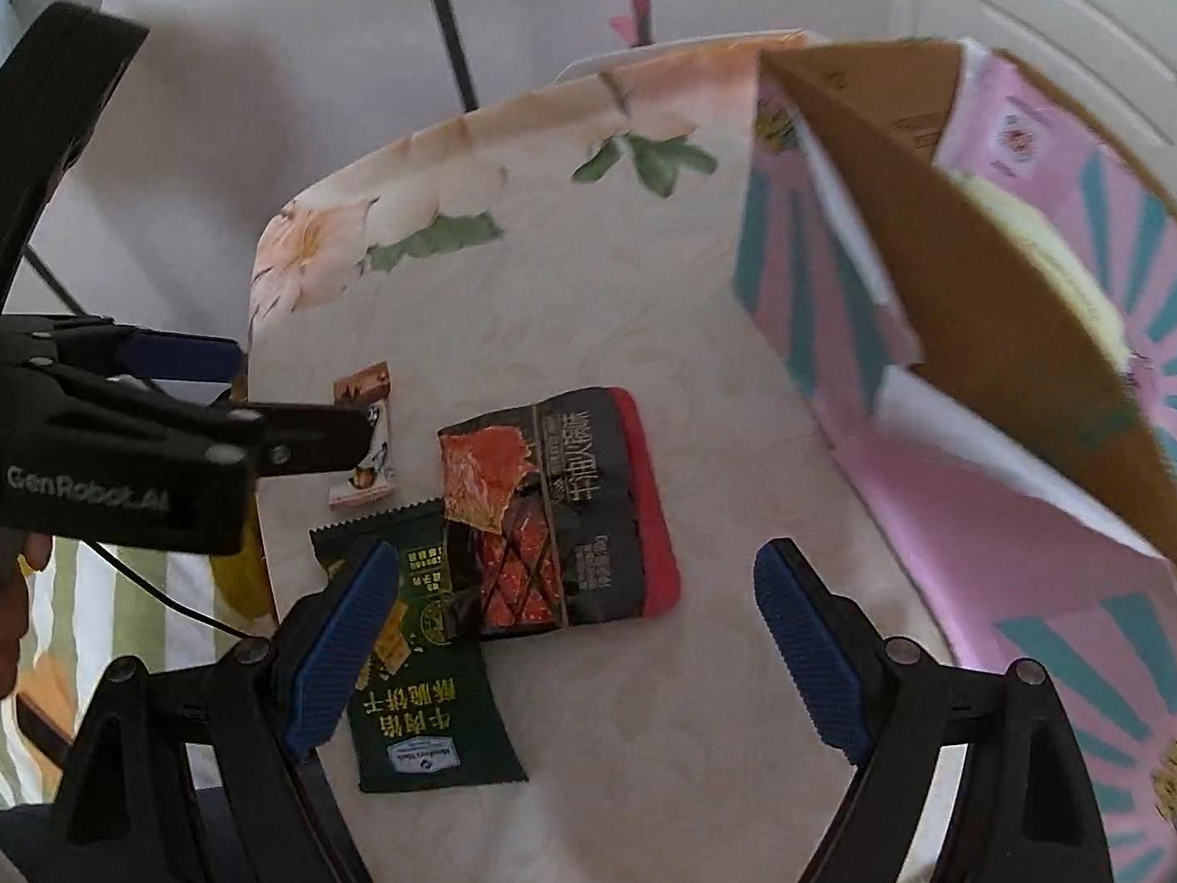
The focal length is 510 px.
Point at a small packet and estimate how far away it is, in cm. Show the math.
Position in the image: (551, 493)
Endpoints: (447, 527), (657, 496)
Size in pixels = sqrt((657 - 447)**2 + (527 - 496)**2) = 212 px
Real size ~ 6.4 cm
Distance = focal length * real size / size in pixels = 510 * 6.4 / 212 = 15.4 cm
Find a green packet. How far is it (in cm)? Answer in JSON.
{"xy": [427, 724], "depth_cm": 12.2}
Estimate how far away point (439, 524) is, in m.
0.157
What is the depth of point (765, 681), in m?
0.125
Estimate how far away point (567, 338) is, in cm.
19.2
